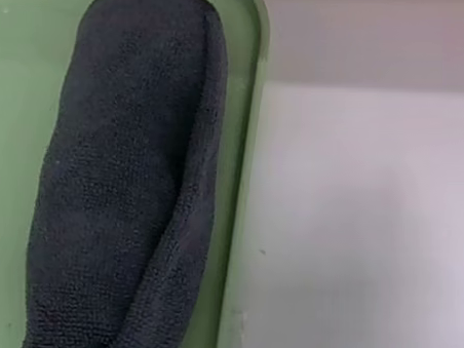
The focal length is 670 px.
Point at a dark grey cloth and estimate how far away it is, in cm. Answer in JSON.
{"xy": [126, 184], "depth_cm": 19.1}
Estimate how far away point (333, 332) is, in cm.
22.3
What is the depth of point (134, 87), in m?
0.195
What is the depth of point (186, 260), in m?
0.198
